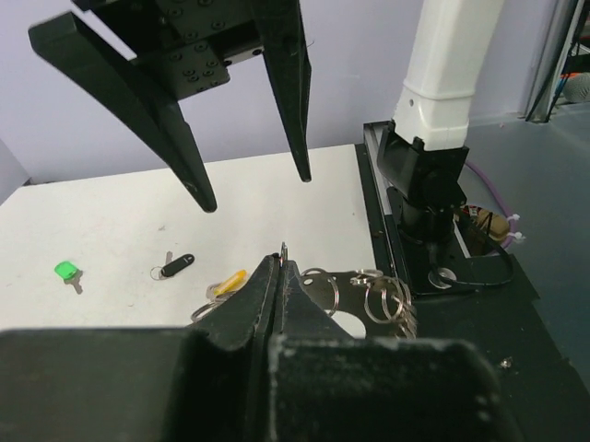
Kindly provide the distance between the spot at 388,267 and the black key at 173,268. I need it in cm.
roughly 28.4 cm
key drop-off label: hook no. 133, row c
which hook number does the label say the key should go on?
hook no. 133
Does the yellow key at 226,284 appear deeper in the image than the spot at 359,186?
no
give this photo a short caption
robot grippers over a table with keys
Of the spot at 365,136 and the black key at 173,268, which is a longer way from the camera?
the spot at 365,136
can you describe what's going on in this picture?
black gripper fingers reach in over a white tabletop with a few small items on it, including a green-headed key and a black tag on a ring. a dark board with metal hooks or rings sits near the middle, next to something yellow. another set of black fingers hangs in from the top, and a white robot arm stands on the right.
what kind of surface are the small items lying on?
they're on a plain white tabletop.
